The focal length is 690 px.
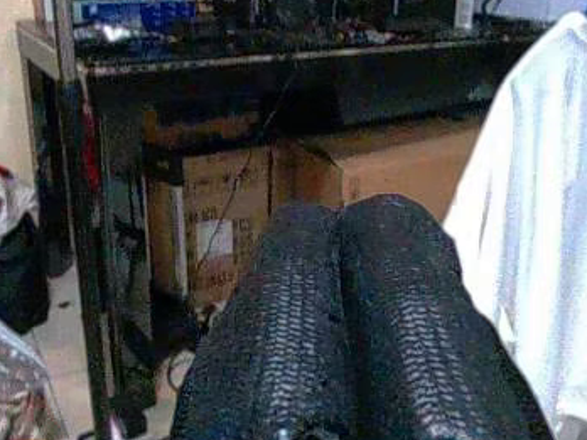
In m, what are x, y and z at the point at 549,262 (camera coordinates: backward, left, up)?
(-0.730, -0.267, -0.043)

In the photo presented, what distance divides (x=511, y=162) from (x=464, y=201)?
69mm

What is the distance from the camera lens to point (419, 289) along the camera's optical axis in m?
0.073

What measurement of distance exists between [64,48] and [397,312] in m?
0.779

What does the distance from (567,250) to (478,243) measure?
0.448 feet

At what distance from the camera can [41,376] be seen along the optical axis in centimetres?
116.8

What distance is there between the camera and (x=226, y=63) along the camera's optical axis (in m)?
1.188

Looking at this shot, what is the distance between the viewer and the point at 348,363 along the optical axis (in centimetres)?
6.8

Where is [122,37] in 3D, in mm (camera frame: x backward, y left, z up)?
(-1218, 314, 333)

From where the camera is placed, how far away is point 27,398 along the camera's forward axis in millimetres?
1169

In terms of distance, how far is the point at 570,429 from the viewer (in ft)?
2.849

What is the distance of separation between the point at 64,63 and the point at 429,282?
77.6cm

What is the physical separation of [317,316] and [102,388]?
911 millimetres

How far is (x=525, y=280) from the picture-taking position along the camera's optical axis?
0.731 metres

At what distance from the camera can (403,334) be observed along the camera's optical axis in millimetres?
68

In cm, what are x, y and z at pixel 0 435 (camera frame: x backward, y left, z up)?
(-111.7, 47.0, -34.5)

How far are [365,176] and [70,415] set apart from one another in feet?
2.439

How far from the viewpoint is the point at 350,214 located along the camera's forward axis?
9.1cm
